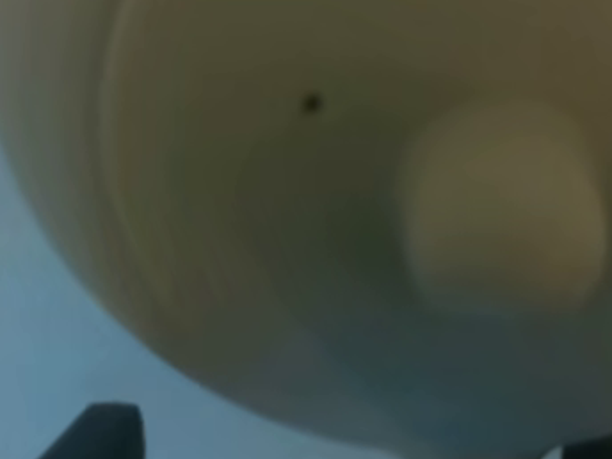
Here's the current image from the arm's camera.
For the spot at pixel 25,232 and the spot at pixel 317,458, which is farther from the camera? The spot at pixel 317,458.
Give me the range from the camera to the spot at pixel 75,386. 0.222 m.
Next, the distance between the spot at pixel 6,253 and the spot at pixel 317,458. 0.076 m.
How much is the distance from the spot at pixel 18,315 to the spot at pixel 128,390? 0.026 m.
